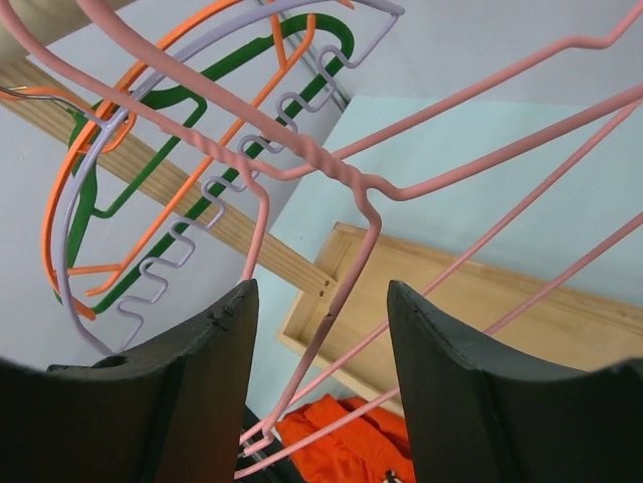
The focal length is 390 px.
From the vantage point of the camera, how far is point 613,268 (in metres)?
0.489

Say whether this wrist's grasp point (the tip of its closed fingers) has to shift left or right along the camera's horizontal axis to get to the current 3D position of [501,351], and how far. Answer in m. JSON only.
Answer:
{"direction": "right", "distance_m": 0.039}

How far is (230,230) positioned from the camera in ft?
1.674

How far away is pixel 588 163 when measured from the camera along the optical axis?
1.862 feet

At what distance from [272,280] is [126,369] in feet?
2.521

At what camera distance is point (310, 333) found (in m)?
0.699

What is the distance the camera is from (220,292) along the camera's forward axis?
0.940 m

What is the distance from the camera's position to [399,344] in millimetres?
131

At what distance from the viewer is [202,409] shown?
0.085 metres

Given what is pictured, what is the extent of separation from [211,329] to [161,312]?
86.1 centimetres

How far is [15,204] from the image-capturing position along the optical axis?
0.650 m

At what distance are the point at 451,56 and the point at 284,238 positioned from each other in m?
0.482

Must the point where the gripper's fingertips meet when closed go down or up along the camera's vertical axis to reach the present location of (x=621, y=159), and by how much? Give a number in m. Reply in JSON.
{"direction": "up", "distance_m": 0.135}

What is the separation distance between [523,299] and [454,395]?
51.5cm

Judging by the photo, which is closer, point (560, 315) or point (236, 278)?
point (560, 315)

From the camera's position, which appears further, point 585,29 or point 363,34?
point 363,34

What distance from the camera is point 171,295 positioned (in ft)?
2.874

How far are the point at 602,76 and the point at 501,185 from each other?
19.9 centimetres

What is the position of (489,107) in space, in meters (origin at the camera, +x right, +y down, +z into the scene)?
(0.300, -0.251, 0.716)

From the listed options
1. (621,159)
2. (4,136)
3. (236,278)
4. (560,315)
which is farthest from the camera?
(236,278)

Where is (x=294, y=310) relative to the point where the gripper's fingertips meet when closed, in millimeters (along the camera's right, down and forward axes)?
(-54, 100, 545)

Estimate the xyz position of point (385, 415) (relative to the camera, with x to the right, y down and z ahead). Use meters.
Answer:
(0.077, 0.222, 0.508)

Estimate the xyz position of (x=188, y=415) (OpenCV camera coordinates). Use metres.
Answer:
(-0.027, 0.034, 0.077)

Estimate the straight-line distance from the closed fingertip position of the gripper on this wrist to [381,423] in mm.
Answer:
420

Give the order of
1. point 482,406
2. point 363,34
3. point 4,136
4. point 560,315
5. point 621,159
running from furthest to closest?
1. point 363,34
2. point 4,136
3. point 621,159
4. point 560,315
5. point 482,406

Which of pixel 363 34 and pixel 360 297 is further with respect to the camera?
pixel 363 34
